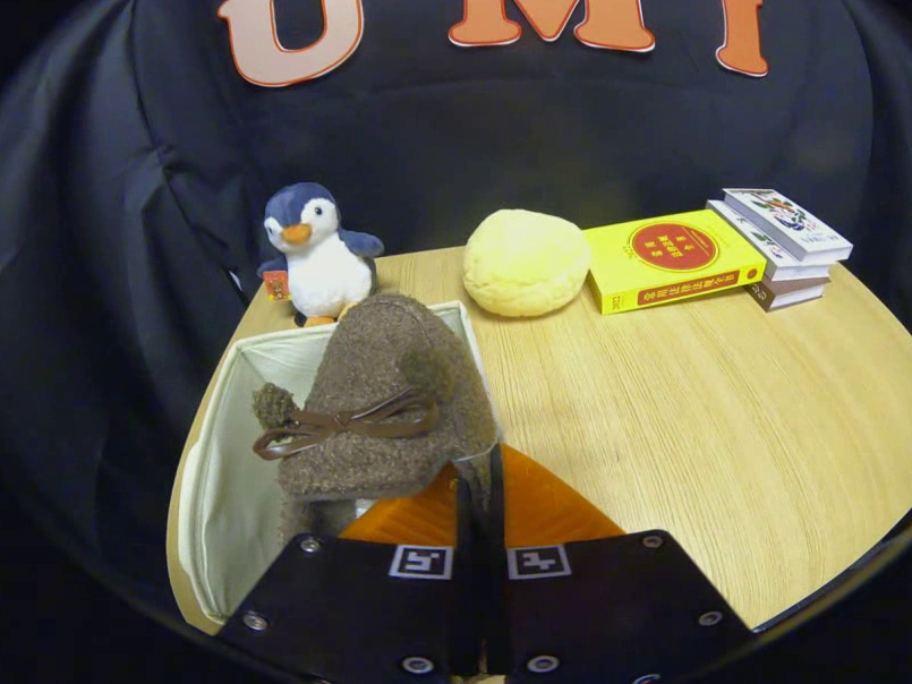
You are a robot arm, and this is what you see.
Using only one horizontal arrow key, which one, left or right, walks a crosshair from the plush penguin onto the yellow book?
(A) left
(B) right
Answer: (B) right
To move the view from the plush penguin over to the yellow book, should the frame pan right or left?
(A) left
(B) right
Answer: (B) right
